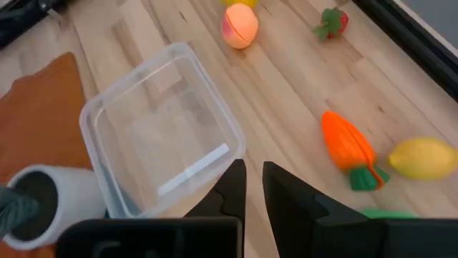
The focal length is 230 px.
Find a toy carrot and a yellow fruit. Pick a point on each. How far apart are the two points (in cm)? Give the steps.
Toy carrot: pixel (352, 153), depth ~ 23.5 cm
Yellow fruit: pixel (424, 160), depth ~ 21.7 cm
Gap in the image plane ~ 5.8 cm
Depth gap = 23.5 - 21.7 = 1.8 cm
Total distance = sqrt(gap in the image plane**2 + depth gap**2) = sqrt(5.8**2 + 1.8**2) = 6.1 cm
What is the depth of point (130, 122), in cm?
35.5
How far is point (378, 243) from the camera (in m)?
0.039
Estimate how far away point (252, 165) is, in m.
0.292
